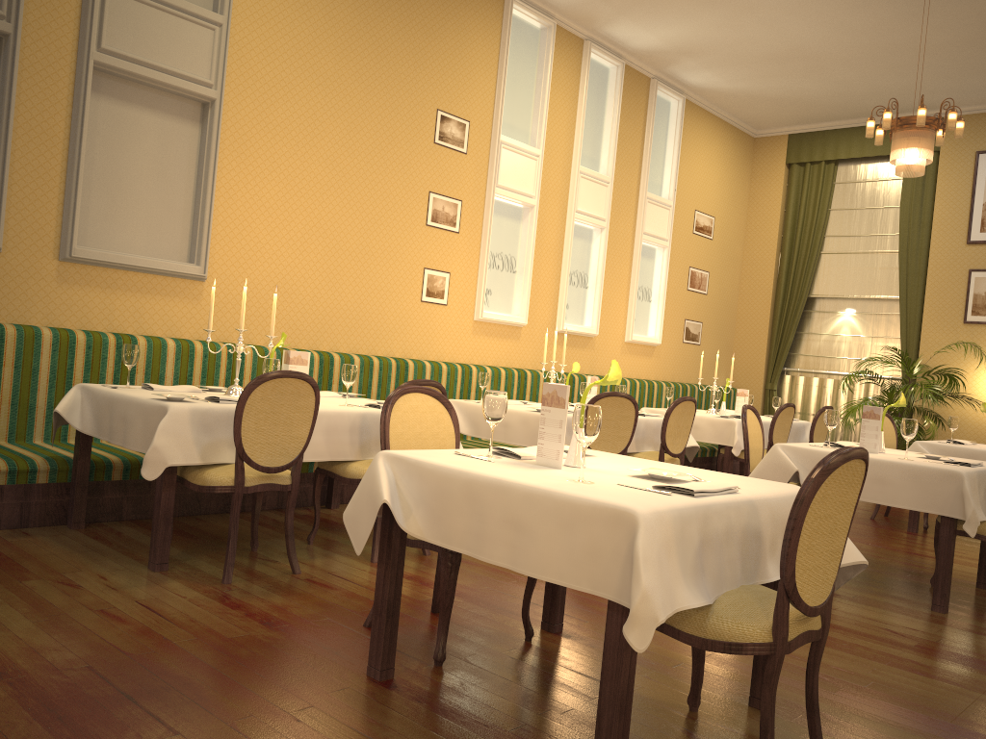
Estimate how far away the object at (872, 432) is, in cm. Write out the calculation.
Endpoints: (871, 405), (871, 453)
Actual size ~ 28.4 cm
Size in the image = 453 - 405 = 48 px
Focal length ~ 850 px
Distance from the camera = focal length * actual size / size in the image = 850 * 28.4 / 48 = 502.9 cm
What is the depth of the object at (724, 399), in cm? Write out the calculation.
Endpoints: (728, 379), (720, 414)
Actual size ~ 37.2 cm
Size in the image = sqrt((728 - 720)**2 + (414 - 379)**2) = 36 px
Distance from the camera = focal length * actual size / size in the image = 850 * 37.2 / 36 = 878.3 cm
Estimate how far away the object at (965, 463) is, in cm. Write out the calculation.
Endpoints: (944, 462), (982, 464)
Actual size ~ 21.9 cm
Size in the image = sqrt((982 - 944)**2 + (464 - 462)**2) = 38 px
Distance from the camera = focal length * actual size / size in the image = 850 * 21.9 / 38 = 489.9 cm
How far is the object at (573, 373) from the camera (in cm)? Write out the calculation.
Endpoints: (576, 361), (573, 400)
Actual size ~ 31.1 cm
Size in the image = sqrt((576 - 573)**2 + (400 - 361)**2) = 39 px
Distance from the camera = focal length * actual size / size in the image = 850 * 31.1 / 39 = 677.8 cm
